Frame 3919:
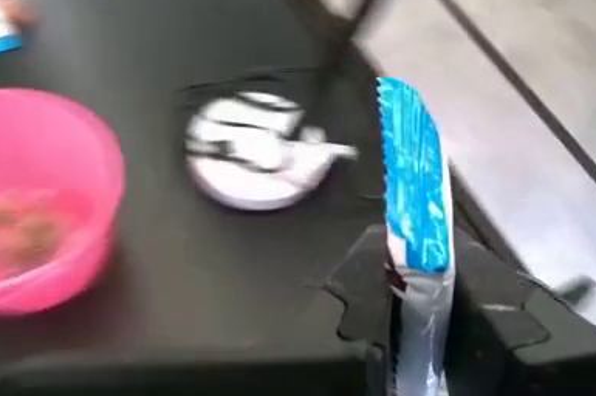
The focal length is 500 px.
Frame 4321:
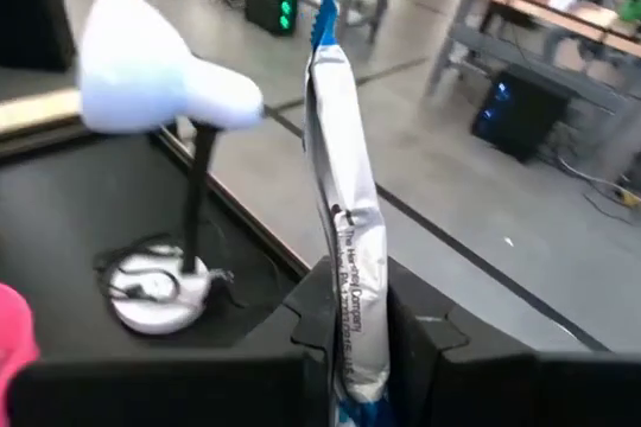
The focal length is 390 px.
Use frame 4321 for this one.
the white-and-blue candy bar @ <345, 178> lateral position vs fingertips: left 0.5 centimeters
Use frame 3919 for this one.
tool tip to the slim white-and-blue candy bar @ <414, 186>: 3.4 centimeters
